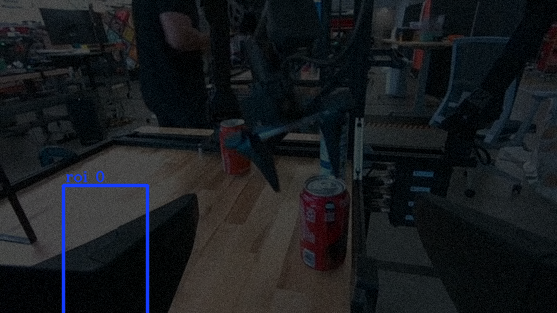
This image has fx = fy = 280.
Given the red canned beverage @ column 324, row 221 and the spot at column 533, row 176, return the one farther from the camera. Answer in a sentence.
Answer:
Depth comparison of the red canned beverage @ column 324, row 221 and the spot at column 533, row 176: the farther is the spot at column 533, row 176.
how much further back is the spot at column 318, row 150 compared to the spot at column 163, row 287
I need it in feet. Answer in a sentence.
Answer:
The extra depth of the spot at column 318, row 150 over the spot at column 163, row 287 is 2.2 ft.
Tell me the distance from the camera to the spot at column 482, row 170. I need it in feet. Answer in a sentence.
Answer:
Judging by eye, the spot at column 482, row 170 is 8.4 ft from the camera.
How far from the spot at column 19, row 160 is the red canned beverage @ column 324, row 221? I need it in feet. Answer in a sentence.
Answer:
The segment joining the red canned beverage @ column 324, row 221 and the spot at column 19, row 160 has a length of 12.4 ft.
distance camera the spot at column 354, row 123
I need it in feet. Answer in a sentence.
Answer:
The z-distance from the camera to the spot at column 354, row 123 is 2.2 ft.
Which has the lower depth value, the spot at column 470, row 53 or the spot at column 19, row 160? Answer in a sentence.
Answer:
Between the spot at column 470, row 53 and the spot at column 19, row 160, the lens is nearest to the spot at column 470, row 53.
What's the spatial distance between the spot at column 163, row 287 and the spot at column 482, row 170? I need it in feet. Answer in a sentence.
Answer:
Between the spot at column 163, row 287 and the spot at column 482, row 170, the distance is 10.3 ft.
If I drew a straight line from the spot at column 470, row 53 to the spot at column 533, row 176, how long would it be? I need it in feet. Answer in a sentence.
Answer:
The direct distance between the spot at column 470, row 53 and the spot at column 533, row 176 works out to 3.8 ft.
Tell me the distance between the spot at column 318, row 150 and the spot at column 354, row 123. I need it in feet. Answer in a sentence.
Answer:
distance from the spot at column 318, row 150 to the spot at column 354, row 123 is roughly 0.4 ft
